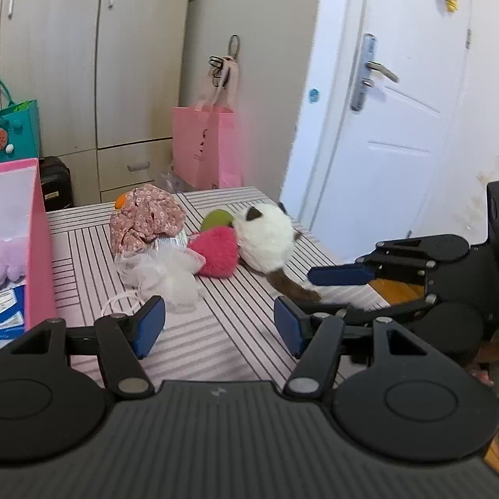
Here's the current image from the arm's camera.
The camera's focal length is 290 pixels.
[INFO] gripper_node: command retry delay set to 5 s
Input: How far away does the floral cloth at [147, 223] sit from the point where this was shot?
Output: 334 millimetres
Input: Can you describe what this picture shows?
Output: A black gripper with blue fingertips faces a striped tabletop holding a small pile of soft items, with another gripper at the right and cabinets and a door in the background.
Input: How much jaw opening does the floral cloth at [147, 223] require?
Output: 91 millimetres
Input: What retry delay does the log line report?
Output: The log line reports a retry delay of 5 s.
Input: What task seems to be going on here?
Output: picking up soft items from a table
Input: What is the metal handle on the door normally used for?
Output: opening and closing the door
